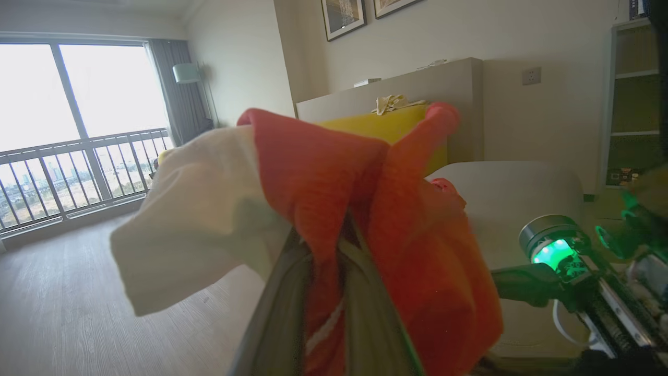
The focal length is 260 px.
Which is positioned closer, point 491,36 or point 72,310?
point 72,310

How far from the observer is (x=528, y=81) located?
1457 millimetres

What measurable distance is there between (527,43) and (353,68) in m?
1.293

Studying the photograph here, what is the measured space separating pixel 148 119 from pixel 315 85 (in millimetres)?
2388

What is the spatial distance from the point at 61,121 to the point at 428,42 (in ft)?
12.649

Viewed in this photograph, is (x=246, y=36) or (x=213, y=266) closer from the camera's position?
(x=213, y=266)

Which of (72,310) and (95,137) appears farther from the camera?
(95,137)

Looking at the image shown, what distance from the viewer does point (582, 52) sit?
50.01 inches

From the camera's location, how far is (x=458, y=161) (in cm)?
151.5

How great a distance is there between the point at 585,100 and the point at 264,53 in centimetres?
253.3

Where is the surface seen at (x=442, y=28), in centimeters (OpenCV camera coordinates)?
(75.0, -103.9, 171.7)

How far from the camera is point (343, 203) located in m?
0.093

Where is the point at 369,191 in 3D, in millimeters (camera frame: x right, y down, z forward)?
(15, 4, 103)

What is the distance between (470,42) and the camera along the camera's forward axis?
1.618m

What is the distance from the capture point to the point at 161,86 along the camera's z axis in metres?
3.291

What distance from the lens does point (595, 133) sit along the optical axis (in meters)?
1.302

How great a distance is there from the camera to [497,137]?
5.306ft
